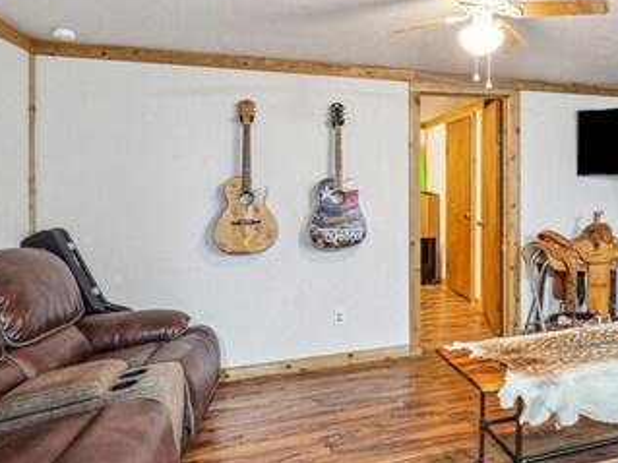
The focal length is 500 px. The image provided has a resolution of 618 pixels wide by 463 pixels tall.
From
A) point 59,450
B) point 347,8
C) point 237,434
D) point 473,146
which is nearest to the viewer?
point 59,450

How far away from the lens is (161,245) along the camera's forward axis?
3764 mm

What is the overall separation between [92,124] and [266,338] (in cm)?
188

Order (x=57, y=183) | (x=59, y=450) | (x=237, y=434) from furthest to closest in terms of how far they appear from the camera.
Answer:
(x=57, y=183) > (x=237, y=434) > (x=59, y=450)

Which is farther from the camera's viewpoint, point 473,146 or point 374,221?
point 473,146

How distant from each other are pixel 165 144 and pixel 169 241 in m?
0.67

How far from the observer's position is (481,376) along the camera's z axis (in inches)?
85.1

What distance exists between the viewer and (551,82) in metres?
3.98

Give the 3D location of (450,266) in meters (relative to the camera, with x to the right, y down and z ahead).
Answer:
(1.90, 0.45, 6.43)

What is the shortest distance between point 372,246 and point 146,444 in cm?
235

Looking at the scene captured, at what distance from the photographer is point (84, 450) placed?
1853 millimetres

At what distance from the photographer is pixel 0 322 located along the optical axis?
258 cm

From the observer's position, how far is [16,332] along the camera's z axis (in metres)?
2.62

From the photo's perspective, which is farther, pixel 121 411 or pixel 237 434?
pixel 237 434

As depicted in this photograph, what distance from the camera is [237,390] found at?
3.74 meters

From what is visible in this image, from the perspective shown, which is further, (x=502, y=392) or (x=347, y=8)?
(x=347, y=8)

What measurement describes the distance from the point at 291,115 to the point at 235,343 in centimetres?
169

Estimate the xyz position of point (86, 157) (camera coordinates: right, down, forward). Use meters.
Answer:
(-1.40, -0.52, 3.66)

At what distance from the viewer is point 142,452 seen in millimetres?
1894

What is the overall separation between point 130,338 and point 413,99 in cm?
252

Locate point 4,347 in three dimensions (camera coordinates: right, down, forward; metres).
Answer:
(-1.23, 0.46, 2.56)

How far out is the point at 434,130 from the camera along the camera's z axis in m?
7.17

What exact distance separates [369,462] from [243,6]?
2398 millimetres
